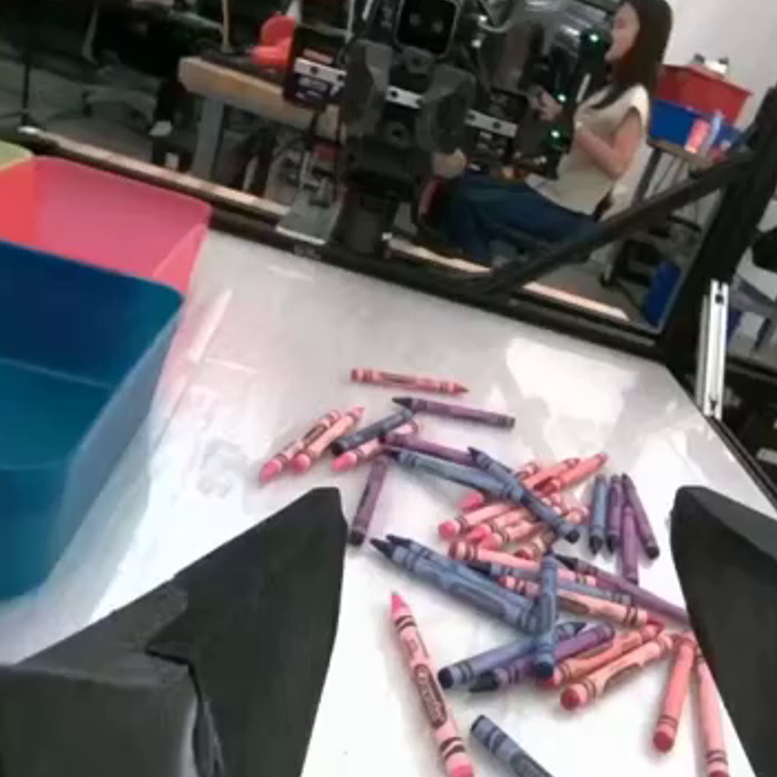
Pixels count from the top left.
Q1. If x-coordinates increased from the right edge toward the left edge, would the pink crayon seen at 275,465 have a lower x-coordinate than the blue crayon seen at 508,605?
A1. no

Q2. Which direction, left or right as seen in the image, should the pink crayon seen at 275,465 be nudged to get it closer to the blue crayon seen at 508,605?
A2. right

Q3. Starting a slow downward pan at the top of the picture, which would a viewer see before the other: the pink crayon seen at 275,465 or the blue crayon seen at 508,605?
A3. the pink crayon

